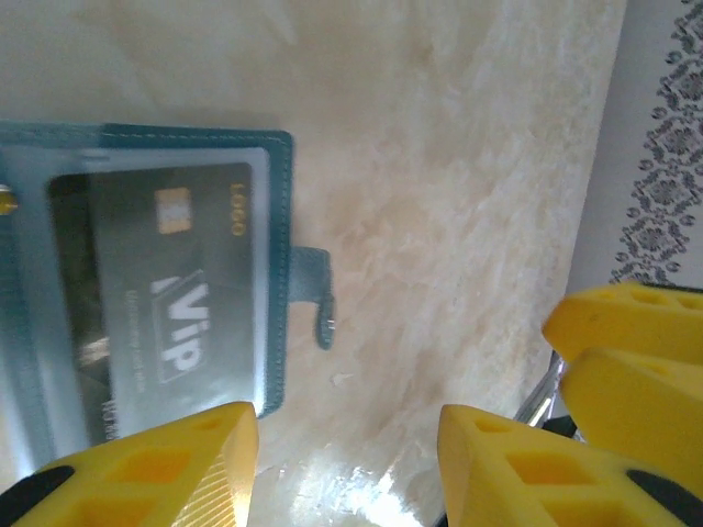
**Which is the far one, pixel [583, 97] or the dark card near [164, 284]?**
pixel [583, 97]

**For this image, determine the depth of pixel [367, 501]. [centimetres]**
~26cm

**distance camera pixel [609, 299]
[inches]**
~5in

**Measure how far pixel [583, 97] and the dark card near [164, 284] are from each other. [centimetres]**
~43cm

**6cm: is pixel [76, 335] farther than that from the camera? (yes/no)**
yes

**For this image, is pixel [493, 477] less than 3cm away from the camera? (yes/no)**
no

